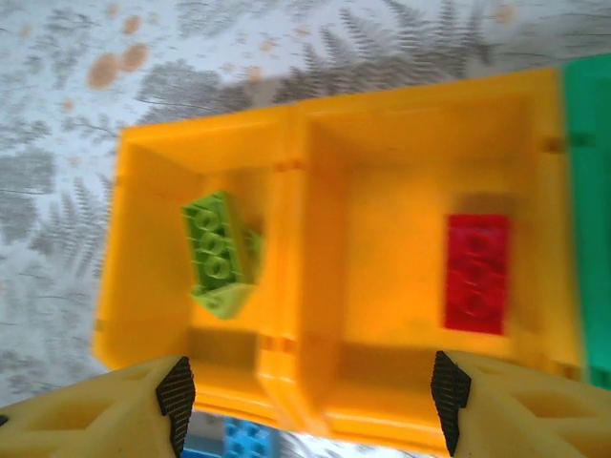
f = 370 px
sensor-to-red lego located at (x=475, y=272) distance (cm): 20.1
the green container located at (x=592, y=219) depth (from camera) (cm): 13.9
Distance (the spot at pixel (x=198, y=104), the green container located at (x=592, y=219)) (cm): 29.1
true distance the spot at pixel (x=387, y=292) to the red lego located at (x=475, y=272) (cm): 5.6
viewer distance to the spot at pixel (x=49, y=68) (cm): 40.7
